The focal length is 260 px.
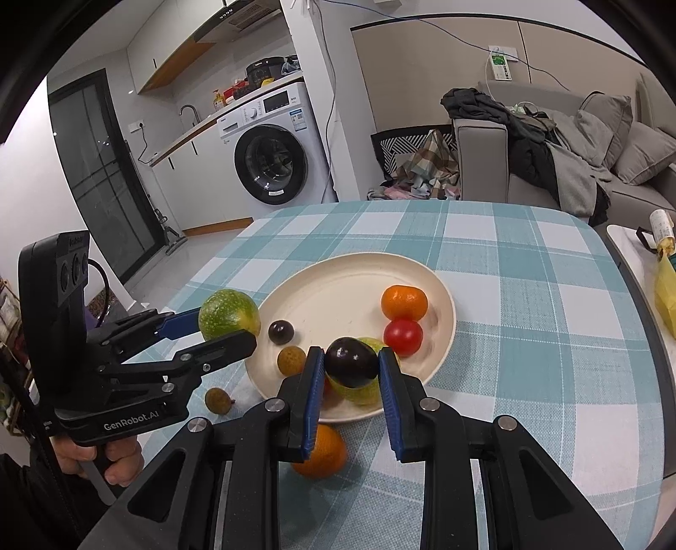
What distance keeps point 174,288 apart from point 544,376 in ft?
6.29

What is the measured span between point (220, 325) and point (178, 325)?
0.143ft

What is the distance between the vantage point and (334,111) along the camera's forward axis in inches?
41.13

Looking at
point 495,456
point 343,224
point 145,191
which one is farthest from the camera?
point 145,191

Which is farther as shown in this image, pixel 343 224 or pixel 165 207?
pixel 165 207

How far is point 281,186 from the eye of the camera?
4.563 feet

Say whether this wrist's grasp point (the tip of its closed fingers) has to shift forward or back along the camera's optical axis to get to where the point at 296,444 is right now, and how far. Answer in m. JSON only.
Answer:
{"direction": "back", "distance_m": 0.064}

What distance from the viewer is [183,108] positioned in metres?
1.66

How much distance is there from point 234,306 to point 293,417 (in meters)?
0.12

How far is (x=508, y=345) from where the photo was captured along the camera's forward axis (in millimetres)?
196

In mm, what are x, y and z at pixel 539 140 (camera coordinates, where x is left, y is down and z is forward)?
(-691, -552, 627)

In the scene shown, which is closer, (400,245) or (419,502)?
(419,502)

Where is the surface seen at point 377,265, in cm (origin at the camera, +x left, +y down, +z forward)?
(-3.3, -3.2, 29.9)

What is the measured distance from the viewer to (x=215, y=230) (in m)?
2.02

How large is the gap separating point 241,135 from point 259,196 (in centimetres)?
41.0

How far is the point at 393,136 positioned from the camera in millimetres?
1386

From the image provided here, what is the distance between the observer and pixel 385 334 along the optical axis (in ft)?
0.68

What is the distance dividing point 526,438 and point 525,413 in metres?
0.13

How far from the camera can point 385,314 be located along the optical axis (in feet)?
0.76

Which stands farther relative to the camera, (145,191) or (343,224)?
(145,191)

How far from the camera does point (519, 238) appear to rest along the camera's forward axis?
29.9cm

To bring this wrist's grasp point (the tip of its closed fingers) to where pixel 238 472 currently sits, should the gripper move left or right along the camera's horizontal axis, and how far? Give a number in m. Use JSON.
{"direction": "left", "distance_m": 0.028}

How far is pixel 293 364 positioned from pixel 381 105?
1848mm

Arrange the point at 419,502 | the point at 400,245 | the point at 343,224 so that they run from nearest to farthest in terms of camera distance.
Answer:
the point at 419,502, the point at 400,245, the point at 343,224

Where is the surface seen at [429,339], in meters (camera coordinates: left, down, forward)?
(-0.071, 0.041, 0.219)

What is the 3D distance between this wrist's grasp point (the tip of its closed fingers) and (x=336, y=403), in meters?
0.08

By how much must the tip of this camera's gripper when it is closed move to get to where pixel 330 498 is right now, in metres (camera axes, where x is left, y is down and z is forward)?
(0.014, 0.108, 0.010)
